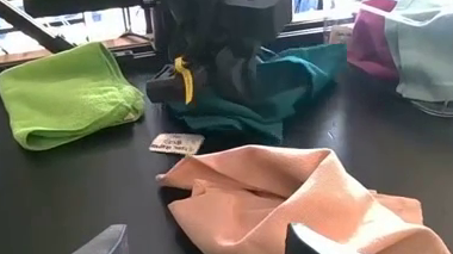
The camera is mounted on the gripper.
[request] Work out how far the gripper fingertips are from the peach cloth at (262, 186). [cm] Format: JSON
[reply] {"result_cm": 17.0}
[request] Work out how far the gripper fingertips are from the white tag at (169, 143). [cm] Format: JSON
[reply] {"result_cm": 28.4}
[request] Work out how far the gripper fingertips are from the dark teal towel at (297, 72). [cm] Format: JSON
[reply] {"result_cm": 37.6}
